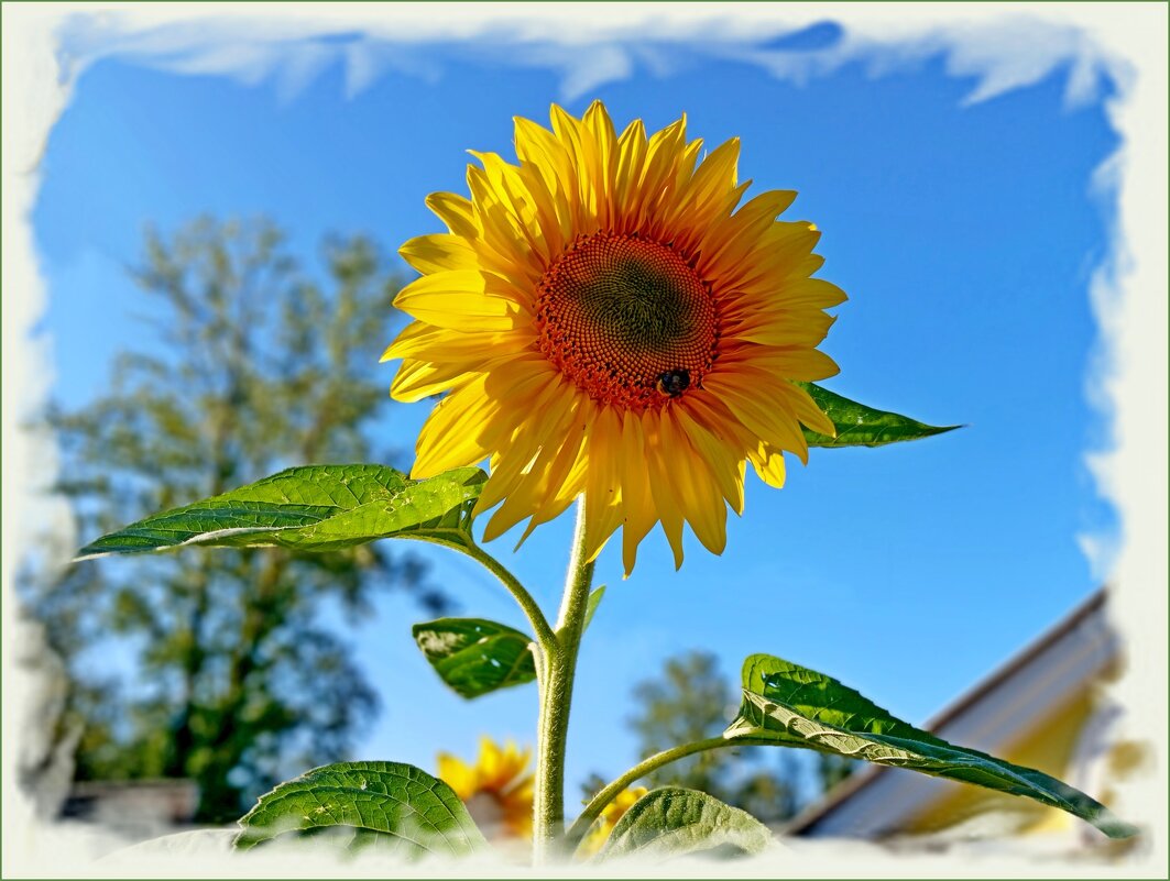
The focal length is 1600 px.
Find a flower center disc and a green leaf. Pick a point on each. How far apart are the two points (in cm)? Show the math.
Flower center disc: at (627, 319), depth ≈ 72.0 cm
Green leaf: at (885, 738), depth ≈ 60.1 cm
Difference in the image plane ≈ 19.1 cm
Depth difference = 72.0 - 60.1 = 11.9 cm
Straight-line distance = √(difference in the image plane² + depth difference²) = √(19.1² + 11.9²) = 22.5 cm
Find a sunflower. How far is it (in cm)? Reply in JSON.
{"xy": [612, 333], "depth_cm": 71.1}
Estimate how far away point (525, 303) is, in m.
0.676
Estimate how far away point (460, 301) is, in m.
0.660
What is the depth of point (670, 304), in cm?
72.6
